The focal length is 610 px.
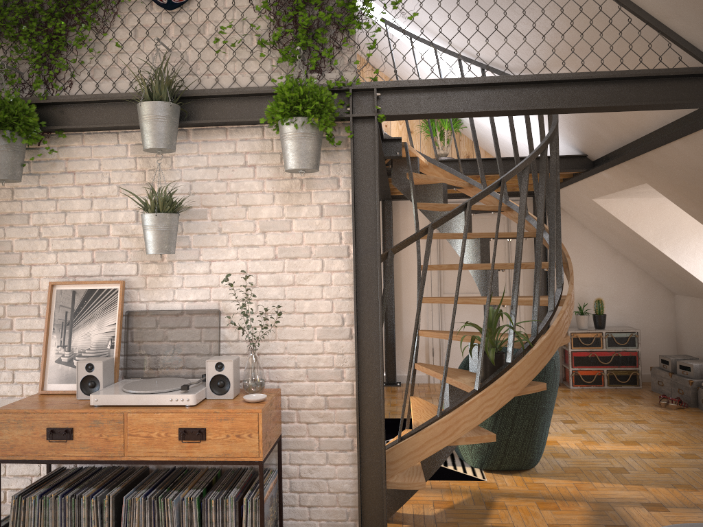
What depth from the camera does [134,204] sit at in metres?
3.28

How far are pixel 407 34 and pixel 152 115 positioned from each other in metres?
3.12

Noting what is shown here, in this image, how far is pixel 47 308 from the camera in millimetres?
3217

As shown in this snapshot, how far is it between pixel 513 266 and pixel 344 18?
2.09 m

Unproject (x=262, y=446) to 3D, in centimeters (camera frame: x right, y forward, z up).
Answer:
(-40, 272, -93)

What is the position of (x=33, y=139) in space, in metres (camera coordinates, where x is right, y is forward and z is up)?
(-1.66, 3.18, 0.51)

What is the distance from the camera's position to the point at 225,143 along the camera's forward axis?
325 cm

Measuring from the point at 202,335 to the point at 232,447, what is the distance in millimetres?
684

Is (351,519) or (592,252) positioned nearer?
(351,519)

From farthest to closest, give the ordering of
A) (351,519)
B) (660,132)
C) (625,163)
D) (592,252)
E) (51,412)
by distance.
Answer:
(592,252)
(625,163)
(660,132)
(351,519)
(51,412)

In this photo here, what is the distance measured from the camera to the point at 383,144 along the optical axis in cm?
448

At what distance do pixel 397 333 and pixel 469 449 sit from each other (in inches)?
130

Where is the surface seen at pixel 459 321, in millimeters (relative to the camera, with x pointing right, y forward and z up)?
(1381, 7771, -1071)

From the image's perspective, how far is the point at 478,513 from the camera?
12.6 ft

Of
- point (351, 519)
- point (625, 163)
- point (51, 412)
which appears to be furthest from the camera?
point (625, 163)

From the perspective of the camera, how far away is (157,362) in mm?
3207

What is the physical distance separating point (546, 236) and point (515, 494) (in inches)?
71.4

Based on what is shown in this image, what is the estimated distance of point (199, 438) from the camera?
2738 mm

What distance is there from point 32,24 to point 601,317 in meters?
6.58

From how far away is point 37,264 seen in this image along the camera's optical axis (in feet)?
10.9

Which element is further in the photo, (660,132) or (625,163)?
(625,163)

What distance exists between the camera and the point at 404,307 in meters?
7.84

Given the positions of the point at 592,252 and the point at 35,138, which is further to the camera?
the point at 592,252
